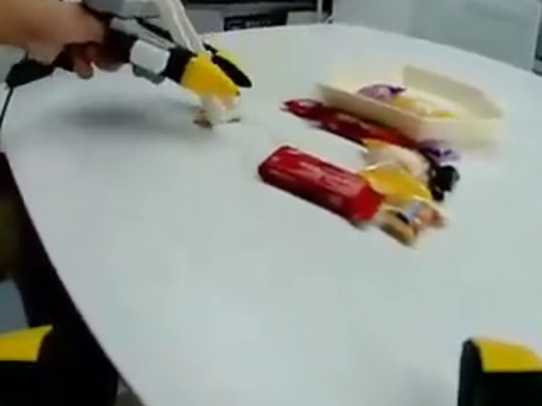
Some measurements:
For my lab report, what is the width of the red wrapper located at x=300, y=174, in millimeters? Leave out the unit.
27

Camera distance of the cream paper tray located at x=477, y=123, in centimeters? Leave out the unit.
27.9

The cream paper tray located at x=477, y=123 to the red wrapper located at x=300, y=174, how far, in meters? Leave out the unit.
0.190

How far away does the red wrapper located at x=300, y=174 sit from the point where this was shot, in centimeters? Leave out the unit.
22.4

